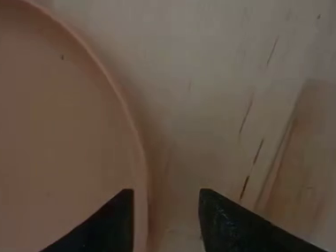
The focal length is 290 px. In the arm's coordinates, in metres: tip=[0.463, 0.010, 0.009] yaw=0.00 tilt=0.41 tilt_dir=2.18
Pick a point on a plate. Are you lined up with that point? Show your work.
Plate: at (19, 143)
Spot straight below the gripper: (173, 203)
Error right in the picture ≈ -0.069 m
Error up in the picture ≈ 0.025 m
Picture right, in the arm's axes = (cos(yaw), sin(yaw)) = (cos(0.00), sin(0.00)) = (1.000, 0.000)
Picture up, in the arm's axes = (-sin(yaw), cos(yaw)) = (0.000, 1.000)
Move = error right · picture right + error up · picture up = -0.069 · (1.000, 0.000) + 0.025 · (0.000, 1.000) = (-0.069, 0.025) m
Goal = tip + move = (0.463, 0.010) + (-0.069, 0.025) = (0.394, 0.035) m
Distance to move = √((-0.069)² + 0.025²) = 0.073 m
Lined up (within 0.02 m)? 0.073 ≥ 0.02, so no
